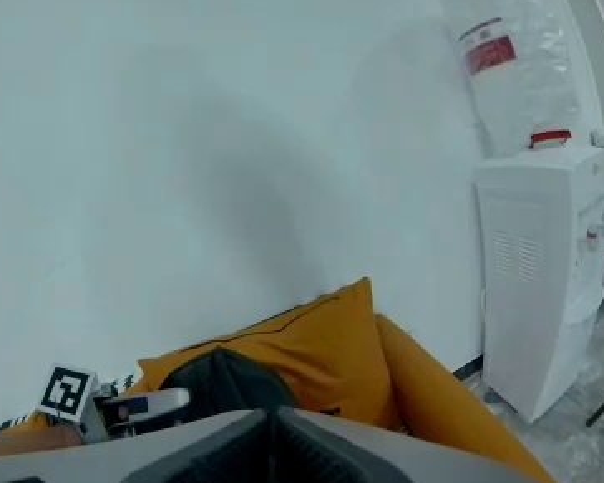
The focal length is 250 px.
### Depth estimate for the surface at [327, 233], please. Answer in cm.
About 65.5 centimeters.

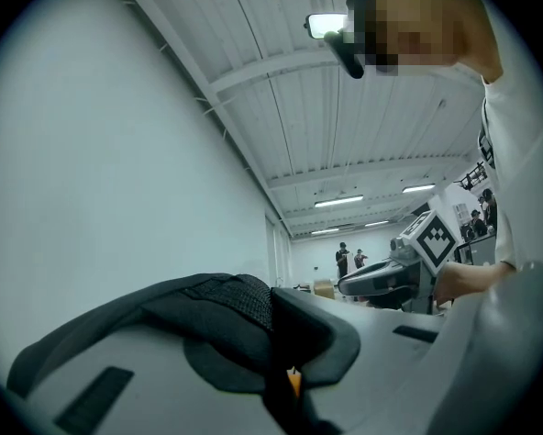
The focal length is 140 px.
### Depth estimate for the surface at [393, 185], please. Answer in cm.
About 349.1 centimeters.

